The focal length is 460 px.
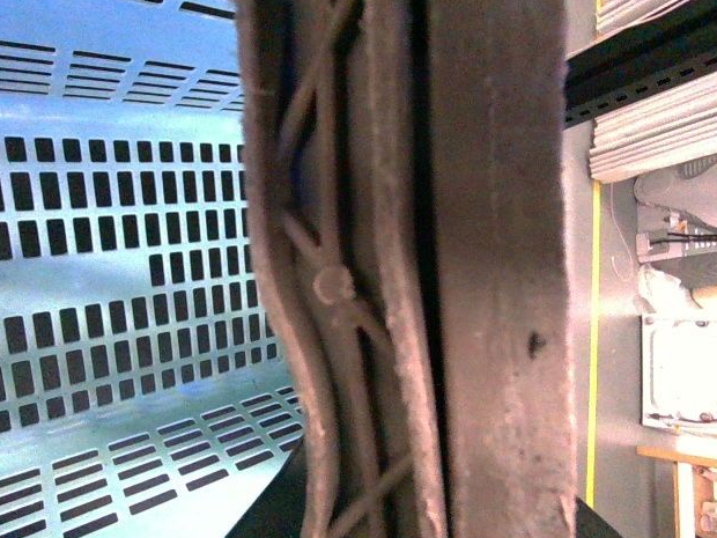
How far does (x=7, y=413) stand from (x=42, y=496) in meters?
0.054

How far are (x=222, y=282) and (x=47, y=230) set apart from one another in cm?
10.8

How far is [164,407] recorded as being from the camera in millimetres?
303

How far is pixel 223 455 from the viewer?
0.883 feet

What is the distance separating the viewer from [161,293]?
0.979ft

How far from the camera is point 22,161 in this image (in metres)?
0.244

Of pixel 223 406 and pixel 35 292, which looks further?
pixel 223 406

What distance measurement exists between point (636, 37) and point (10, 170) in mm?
641

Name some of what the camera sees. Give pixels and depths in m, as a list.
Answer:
- brown handles (334, 294): 0.077 m

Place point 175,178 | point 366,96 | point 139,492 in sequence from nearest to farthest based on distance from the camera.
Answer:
point 366,96 < point 139,492 < point 175,178

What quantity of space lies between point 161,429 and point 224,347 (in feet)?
0.220

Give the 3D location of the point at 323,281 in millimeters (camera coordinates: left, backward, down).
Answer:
(6, -77, 2)

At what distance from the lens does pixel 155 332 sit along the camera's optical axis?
298 millimetres

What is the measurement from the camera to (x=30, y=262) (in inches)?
9.96

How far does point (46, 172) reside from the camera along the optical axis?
9.91 inches

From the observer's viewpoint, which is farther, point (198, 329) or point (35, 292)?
point (198, 329)

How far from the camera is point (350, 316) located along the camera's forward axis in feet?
0.255

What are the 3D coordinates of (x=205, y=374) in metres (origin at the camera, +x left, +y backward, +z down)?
(0.107, -0.320, 0.073)
